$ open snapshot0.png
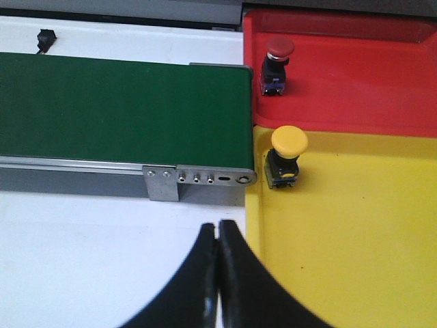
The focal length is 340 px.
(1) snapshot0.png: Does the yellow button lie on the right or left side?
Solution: right
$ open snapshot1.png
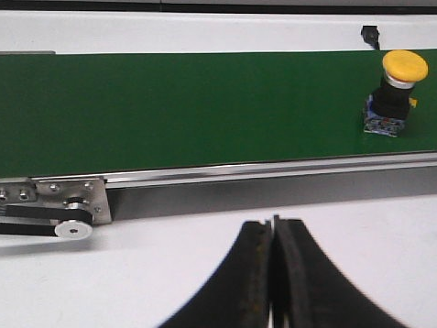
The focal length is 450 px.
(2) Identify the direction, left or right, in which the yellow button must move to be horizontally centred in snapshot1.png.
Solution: left
